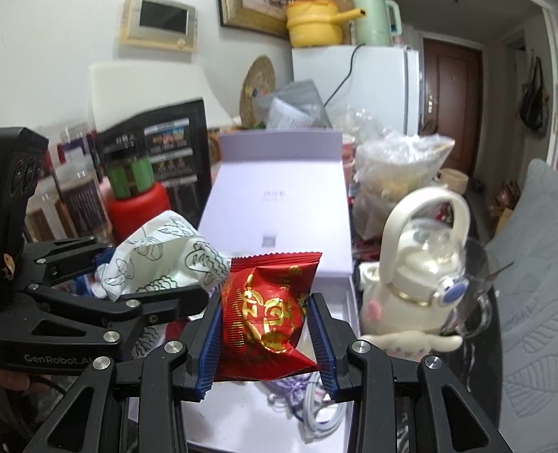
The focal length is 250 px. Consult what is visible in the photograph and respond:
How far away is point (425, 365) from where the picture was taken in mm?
63

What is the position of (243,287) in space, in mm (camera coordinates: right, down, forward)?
(-15, 26, 104)

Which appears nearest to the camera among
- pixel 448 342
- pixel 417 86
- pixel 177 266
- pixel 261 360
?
pixel 261 360

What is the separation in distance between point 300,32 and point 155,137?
76.9cm

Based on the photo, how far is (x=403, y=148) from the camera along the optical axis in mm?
365

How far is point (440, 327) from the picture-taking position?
0.597ft

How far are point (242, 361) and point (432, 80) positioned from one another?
393.6 centimetres

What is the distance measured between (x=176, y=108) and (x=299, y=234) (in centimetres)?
30.2

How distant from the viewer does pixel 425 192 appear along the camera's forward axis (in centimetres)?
17.4

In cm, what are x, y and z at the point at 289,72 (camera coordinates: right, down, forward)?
(5.7, -71.7, 100.5)

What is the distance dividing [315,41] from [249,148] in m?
0.692

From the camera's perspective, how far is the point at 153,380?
2.21 inches

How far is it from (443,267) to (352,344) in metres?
0.141

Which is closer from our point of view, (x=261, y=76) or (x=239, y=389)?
(x=239, y=389)

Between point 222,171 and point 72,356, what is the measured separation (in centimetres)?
40.5

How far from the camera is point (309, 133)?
41.1 cm

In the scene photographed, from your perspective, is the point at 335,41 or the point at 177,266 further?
the point at 335,41

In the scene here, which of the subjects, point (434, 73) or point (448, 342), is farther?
point (434, 73)

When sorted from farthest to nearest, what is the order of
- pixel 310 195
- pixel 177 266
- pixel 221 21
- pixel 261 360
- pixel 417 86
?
pixel 417 86, pixel 221 21, pixel 310 195, pixel 177 266, pixel 261 360

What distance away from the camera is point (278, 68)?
0.922 m

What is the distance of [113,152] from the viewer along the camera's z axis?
28.0 cm

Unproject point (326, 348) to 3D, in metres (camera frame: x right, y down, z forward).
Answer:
(0.017, 0.042, 0.078)

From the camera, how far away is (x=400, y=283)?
186mm
